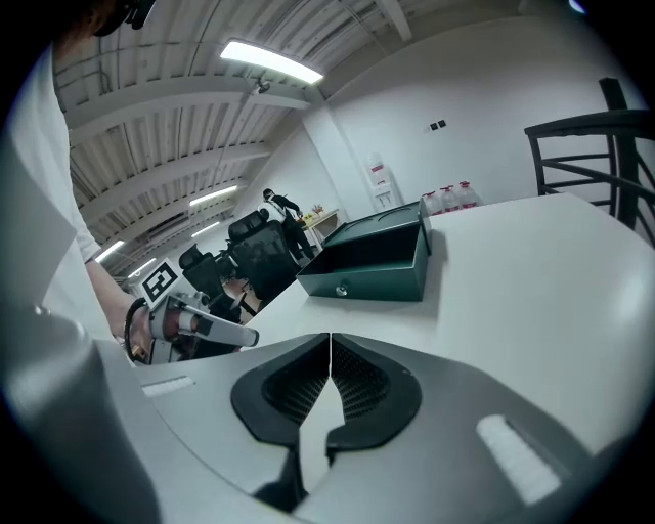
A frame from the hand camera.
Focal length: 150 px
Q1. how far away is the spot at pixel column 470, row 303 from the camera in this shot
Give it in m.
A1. 0.147m.

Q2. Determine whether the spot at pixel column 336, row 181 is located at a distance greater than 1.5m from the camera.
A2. Yes.

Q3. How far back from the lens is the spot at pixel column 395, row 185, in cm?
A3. 233.2cm.

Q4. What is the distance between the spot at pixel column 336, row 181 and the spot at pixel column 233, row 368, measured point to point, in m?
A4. 3.242m.

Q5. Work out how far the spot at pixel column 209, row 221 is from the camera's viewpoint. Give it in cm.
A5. 493.7cm.

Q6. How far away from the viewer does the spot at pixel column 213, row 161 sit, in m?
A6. 2.659m.

